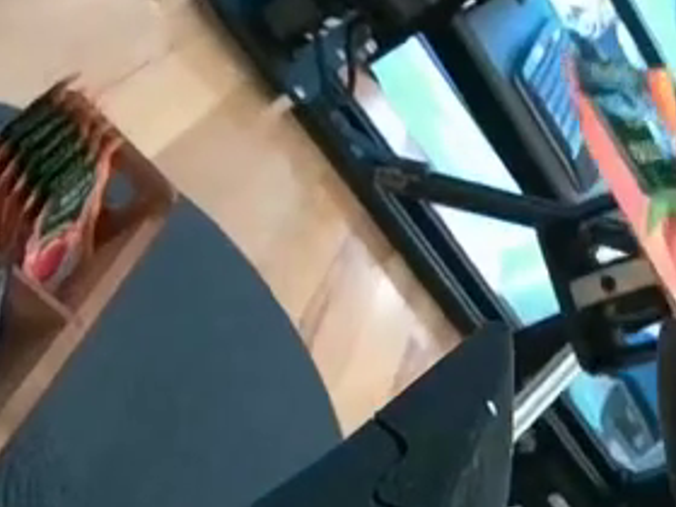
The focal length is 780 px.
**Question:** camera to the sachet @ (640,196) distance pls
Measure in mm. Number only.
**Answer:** 154

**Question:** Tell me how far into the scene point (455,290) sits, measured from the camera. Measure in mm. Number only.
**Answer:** 700

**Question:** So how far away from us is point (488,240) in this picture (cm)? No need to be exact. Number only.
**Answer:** 81

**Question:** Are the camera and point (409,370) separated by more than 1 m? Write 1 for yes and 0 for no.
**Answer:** 0

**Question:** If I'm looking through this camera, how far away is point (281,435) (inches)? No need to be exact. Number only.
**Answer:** 19

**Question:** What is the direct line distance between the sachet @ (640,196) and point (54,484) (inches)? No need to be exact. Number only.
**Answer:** 12

